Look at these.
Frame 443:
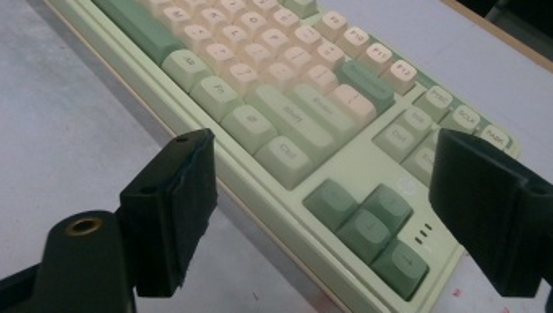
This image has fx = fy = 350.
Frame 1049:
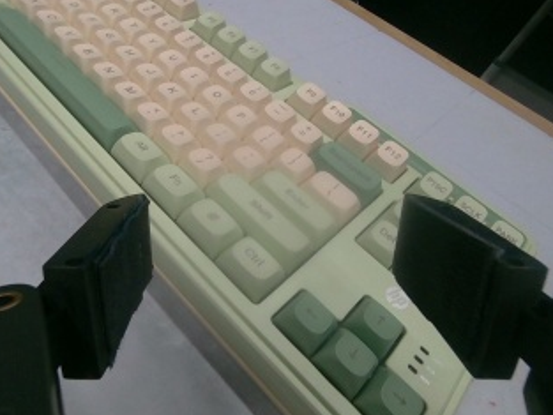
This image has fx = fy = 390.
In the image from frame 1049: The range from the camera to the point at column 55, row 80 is 7.0in.
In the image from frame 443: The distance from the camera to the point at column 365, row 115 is 7.3in.
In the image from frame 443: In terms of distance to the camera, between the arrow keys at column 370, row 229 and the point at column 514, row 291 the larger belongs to the arrow keys at column 370, row 229.
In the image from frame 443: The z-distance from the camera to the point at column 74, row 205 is 5.9in.
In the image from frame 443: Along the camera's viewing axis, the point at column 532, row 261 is 2.6in out.
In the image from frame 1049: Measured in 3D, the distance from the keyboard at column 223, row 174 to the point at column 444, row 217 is 4.2in.
